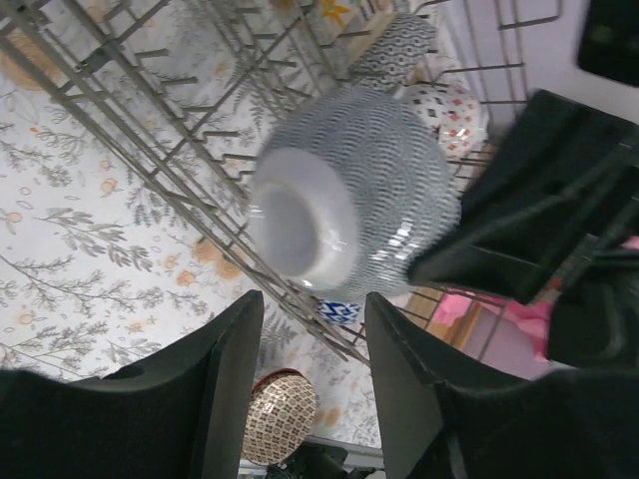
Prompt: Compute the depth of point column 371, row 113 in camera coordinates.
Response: ~0.164 m

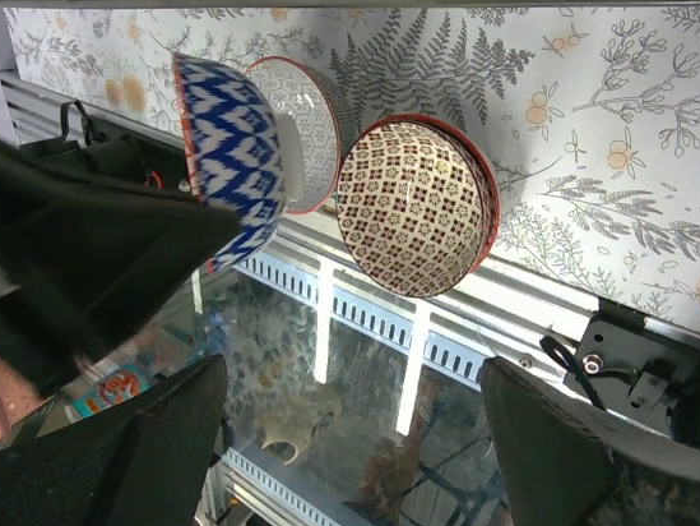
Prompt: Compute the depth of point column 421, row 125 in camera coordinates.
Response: ~0.304 m

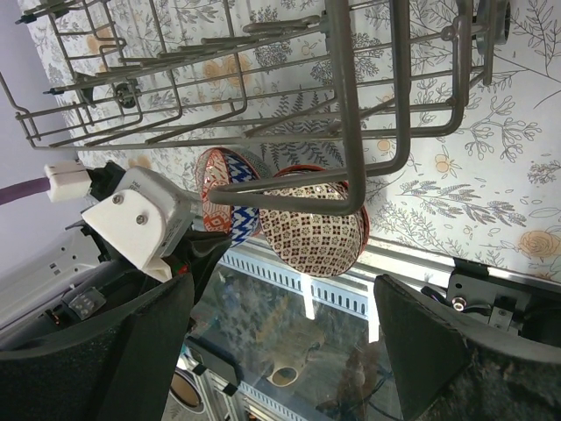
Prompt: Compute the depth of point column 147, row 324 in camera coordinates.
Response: ~0.099 m

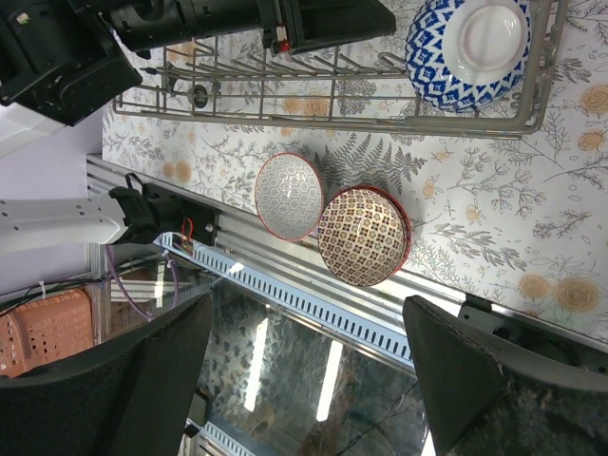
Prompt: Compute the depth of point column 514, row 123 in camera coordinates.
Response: ~0.194 m

